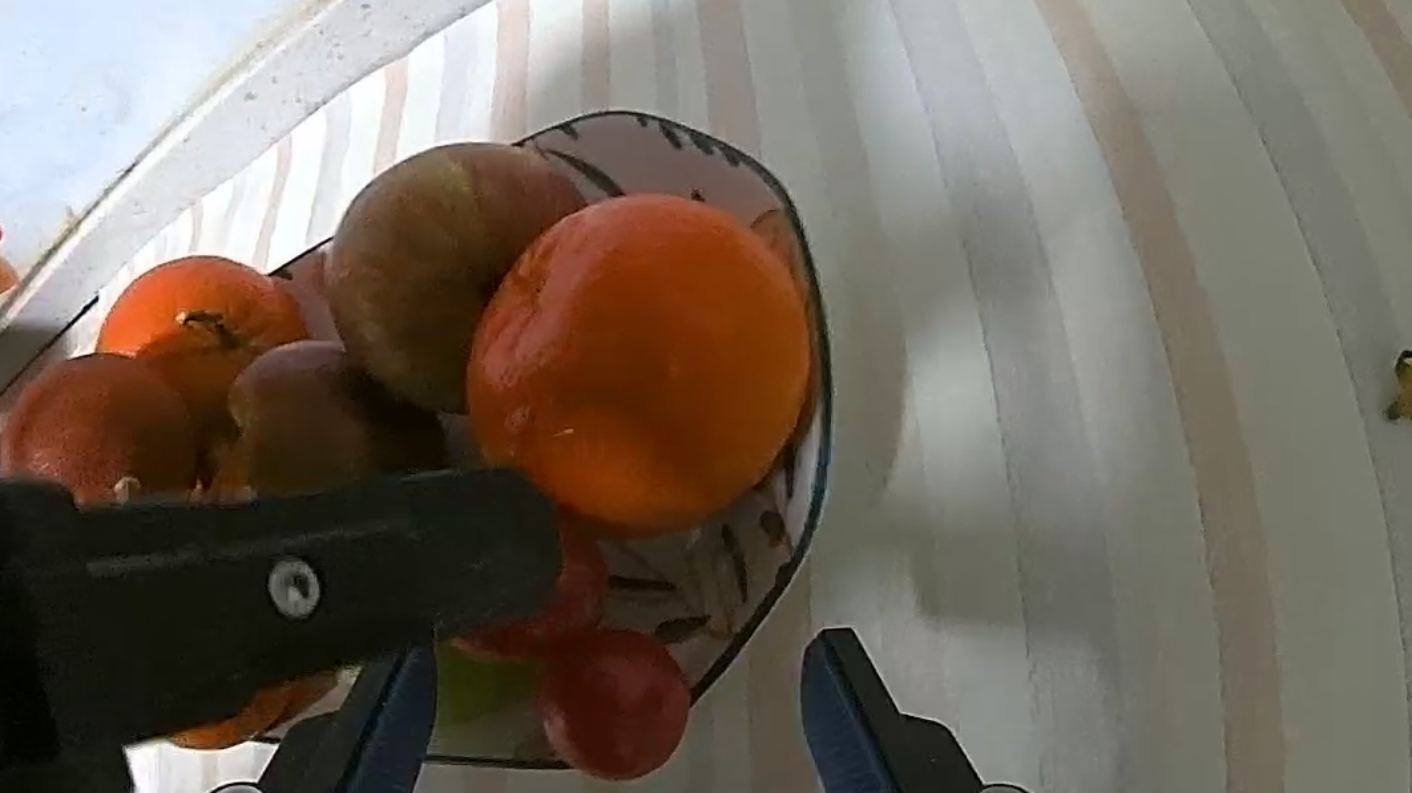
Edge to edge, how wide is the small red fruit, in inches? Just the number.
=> 1.0
